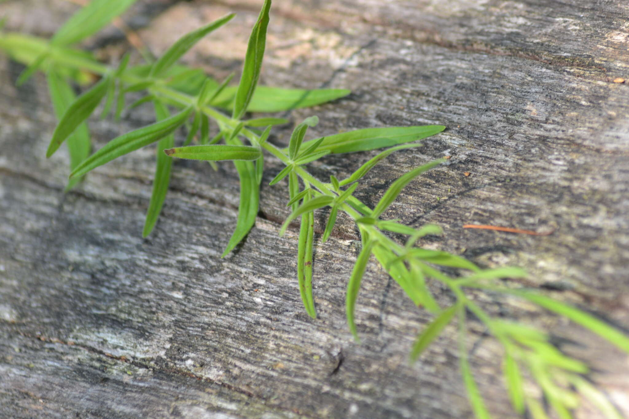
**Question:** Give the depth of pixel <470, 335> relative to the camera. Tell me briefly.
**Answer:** Somewhere near 0.10 meters.

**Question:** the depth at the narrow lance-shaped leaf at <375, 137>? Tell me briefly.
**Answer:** Roughly 0.12 meters from the viewpoint.

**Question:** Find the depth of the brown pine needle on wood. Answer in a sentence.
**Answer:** I'd say 0.11 meters.

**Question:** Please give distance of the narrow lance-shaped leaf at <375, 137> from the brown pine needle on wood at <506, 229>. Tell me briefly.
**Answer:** Approximately 0.04 meters.

